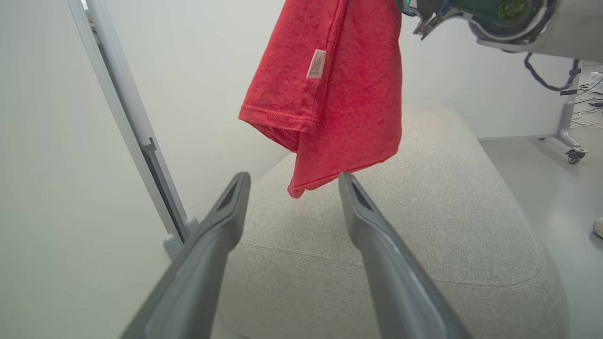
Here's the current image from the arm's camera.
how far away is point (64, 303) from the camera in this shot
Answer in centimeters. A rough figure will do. 43cm
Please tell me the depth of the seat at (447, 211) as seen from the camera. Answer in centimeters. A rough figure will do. 34cm
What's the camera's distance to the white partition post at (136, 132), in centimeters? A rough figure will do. 58cm
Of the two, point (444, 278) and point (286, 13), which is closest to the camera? point (286, 13)
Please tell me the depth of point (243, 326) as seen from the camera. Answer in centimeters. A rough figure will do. 45cm
